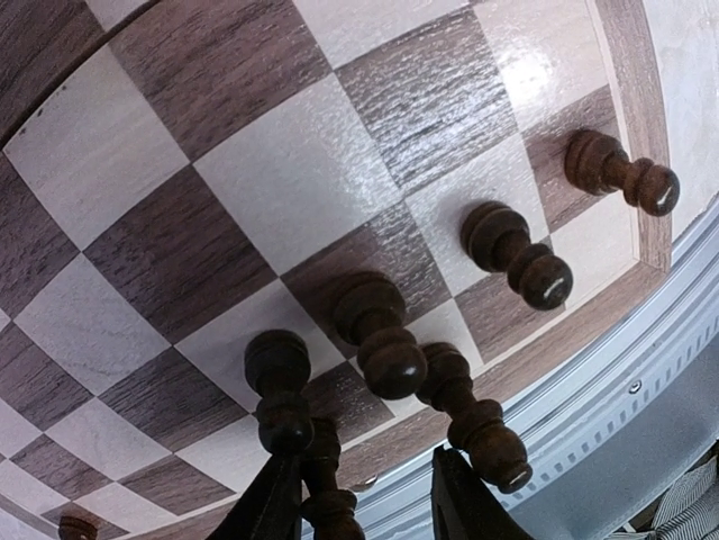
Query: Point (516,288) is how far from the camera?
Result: Roughly 2.9 in.
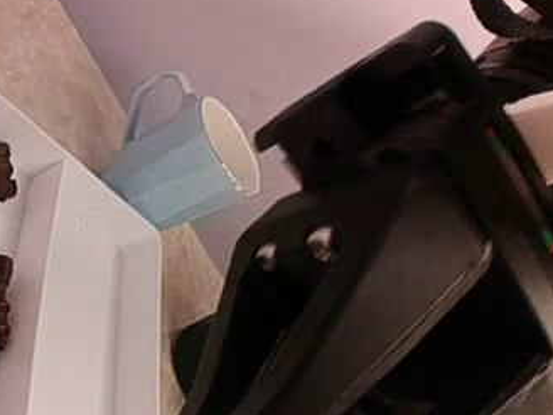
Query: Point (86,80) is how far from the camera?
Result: Roughly 20.7 in.
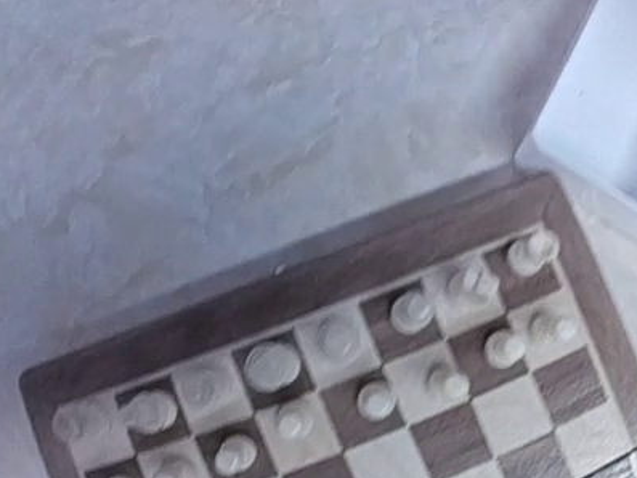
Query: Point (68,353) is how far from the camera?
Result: Roughly 10.1 in.
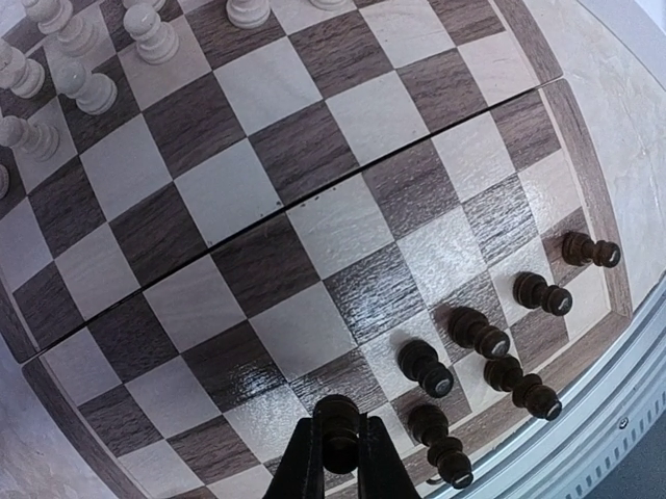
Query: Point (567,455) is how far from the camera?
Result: Roughly 7.6 in.
